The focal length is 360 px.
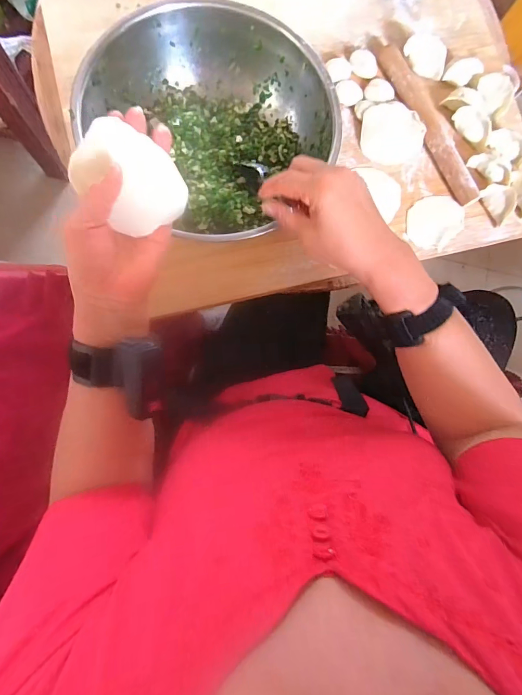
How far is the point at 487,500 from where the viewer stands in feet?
0.86

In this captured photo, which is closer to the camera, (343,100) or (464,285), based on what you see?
(343,100)

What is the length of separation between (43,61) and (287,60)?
1.079 feet

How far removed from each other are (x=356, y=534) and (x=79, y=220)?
11.73 inches

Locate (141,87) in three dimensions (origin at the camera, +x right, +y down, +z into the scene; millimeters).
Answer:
(-151, -329, 457)

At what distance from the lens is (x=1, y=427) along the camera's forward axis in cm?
53.2

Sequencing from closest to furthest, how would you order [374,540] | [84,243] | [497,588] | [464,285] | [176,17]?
[497,588] → [374,540] → [84,243] → [176,17] → [464,285]

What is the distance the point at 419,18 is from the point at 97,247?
580 mm

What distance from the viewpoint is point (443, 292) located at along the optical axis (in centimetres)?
32.2

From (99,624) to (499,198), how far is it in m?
0.61

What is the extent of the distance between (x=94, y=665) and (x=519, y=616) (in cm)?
20.6

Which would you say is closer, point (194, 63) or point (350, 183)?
point (350, 183)

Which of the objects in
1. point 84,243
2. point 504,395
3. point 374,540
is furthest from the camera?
point 504,395

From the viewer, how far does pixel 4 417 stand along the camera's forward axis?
0.54m

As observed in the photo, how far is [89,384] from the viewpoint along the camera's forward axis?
30.7 cm

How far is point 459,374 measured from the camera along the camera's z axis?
0.33m

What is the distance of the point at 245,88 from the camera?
463 millimetres

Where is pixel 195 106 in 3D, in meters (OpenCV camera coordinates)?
(-0.083, -0.308, 0.461)

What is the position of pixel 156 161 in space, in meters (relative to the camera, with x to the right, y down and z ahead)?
(-0.085, -0.150, 0.292)

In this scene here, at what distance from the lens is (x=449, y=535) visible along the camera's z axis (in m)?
0.23

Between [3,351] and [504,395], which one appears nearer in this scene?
[504,395]

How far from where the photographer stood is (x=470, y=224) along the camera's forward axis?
0.51 meters

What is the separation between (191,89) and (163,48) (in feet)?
0.17
